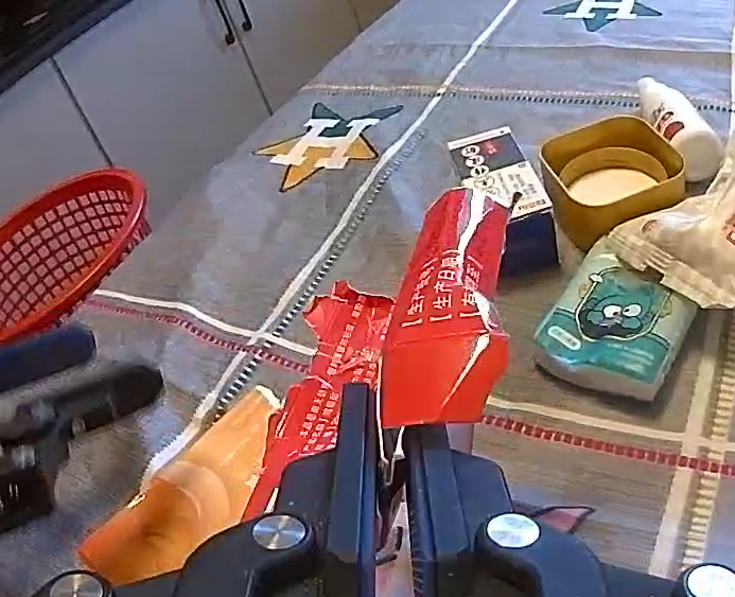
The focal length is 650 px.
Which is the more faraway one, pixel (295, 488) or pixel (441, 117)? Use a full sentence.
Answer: Comparing pixel (295, 488) with pixel (441, 117), the object at greater depth is pixel (441, 117).
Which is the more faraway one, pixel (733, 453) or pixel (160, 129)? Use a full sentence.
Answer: Comparing pixel (733, 453) with pixel (160, 129), the object at greater depth is pixel (160, 129).
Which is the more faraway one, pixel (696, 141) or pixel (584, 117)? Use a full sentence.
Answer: Comparing pixel (696, 141) with pixel (584, 117), the object at greater depth is pixel (584, 117).
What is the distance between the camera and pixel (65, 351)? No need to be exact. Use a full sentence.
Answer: As far as I can tell, pixel (65, 351) is 245mm from the camera.
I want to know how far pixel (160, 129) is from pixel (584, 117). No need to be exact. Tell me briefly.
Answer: Pixel (160, 129) and pixel (584, 117) sit about 908mm from each other.
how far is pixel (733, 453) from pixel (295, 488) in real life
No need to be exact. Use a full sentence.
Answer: The actual distance between pixel (295, 488) and pixel (733, 453) is close to 183mm.
